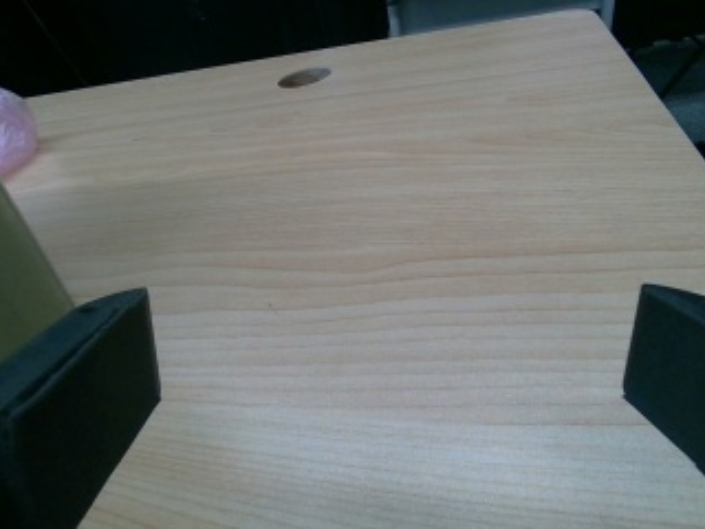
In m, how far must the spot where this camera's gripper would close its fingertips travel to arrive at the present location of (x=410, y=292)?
0.077

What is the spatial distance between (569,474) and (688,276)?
9.0cm

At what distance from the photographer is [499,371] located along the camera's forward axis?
5.98 inches

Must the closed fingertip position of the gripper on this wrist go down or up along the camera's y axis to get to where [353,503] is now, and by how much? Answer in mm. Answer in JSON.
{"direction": "down", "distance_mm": 56}

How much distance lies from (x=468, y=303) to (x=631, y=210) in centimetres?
8.5

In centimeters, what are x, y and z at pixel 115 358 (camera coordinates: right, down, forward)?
(-3.7, 1.4, 7.3)

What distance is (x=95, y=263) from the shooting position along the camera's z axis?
9.81 inches

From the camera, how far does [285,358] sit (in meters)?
0.173

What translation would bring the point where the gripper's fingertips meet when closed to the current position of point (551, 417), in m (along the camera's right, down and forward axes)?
(0.049, 0.035, 0.024)

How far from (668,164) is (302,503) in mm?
214

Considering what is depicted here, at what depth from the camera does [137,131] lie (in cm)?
40.5

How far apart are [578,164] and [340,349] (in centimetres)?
15.3

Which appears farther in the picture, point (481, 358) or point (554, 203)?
point (554, 203)

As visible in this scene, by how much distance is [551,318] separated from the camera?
0.164m

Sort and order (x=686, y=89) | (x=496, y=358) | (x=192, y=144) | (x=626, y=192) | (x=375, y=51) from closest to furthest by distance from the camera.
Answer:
(x=496, y=358)
(x=626, y=192)
(x=192, y=144)
(x=375, y=51)
(x=686, y=89)

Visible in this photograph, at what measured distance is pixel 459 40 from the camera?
42.5 cm

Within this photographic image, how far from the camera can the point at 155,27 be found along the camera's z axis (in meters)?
1.485

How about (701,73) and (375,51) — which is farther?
(701,73)

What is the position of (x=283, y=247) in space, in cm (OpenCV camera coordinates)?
(-3.3, -0.8, 22.7)

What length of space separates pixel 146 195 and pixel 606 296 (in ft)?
0.867

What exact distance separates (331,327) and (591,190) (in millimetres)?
134

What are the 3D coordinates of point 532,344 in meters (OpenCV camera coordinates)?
(0.059, 0.026, 0.157)

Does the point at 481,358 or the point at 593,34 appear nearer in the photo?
the point at 481,358

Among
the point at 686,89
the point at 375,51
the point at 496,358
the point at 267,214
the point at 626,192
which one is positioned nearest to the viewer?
the point at 496,358

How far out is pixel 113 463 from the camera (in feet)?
0.237

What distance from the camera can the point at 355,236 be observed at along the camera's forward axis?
223mm

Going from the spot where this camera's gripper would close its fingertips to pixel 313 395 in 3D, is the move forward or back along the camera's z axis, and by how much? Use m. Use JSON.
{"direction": "forward", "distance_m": 0.045}
